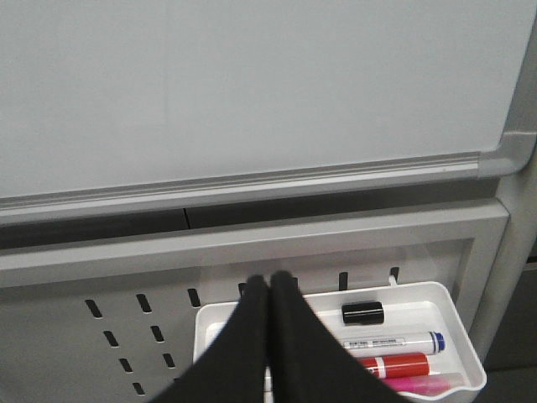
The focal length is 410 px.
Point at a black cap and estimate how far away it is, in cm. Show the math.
Location: (362, 314)
Edge pixels: (342, 314), (383, 312)
Apparent size = √((383 - 342)² + (314 - 312)²) = 41 px
Actual size ≈ 3.2 cm
Distance = focal length · actual size / apparent size = 410 · 3.2 / 41 = 32.0 cm
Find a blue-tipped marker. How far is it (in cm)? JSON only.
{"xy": [394, 342], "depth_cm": 30.8}
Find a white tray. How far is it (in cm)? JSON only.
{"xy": [457, 332], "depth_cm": 30.2}
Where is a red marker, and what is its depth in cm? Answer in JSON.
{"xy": [401, 367], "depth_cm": 29.1}
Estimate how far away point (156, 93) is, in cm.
22.0
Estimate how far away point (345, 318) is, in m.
0.33
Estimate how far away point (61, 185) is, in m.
0.25
